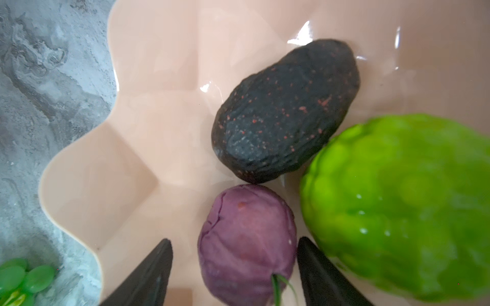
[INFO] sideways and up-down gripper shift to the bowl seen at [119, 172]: Left: 7 centimeters, then up: 3 centimeters.
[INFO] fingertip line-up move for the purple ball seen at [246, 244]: Right: 1 centimeter, then up: 2 centimeters.
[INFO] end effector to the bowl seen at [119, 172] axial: 3 centimeters.
